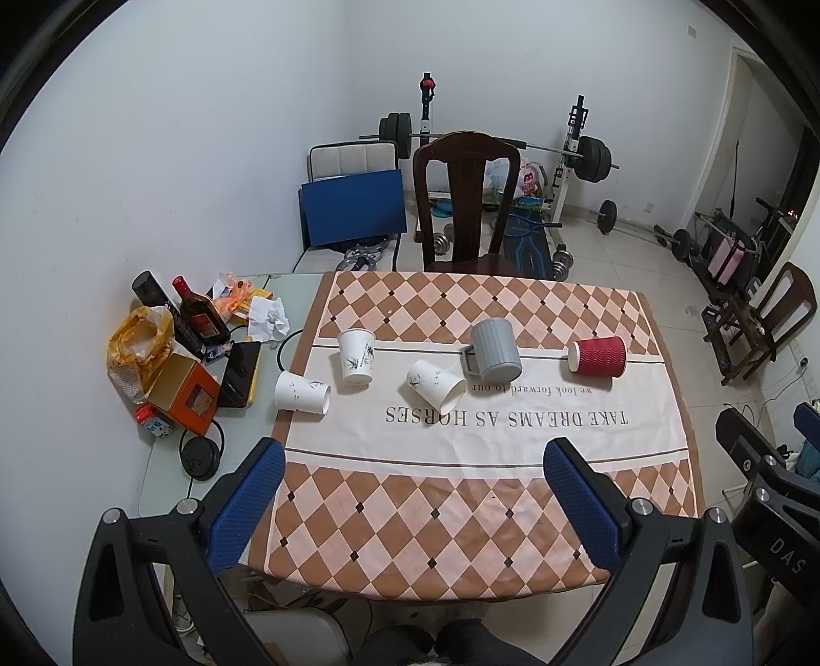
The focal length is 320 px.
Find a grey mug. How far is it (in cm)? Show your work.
Location: (495, 349)
Endpoints: (481, 321), (497, 384)
Size in the image = √((497 - 481)² + (384 - 321)²) = 65 px
Physical size ≈ 12.2 cm
Depth = focal length · physical size / size in the image = 320 · 12.2 / 65 = 60.1 cm
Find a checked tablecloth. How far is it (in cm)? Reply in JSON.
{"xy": [410, 513], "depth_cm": 46.2}
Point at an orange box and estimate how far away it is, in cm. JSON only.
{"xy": [182, 392], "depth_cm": 46.4}
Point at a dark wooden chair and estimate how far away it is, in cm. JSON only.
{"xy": [467, 200], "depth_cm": 112.3}
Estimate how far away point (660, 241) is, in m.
2.20
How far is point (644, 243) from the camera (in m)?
2.19
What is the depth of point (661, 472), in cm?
45.9
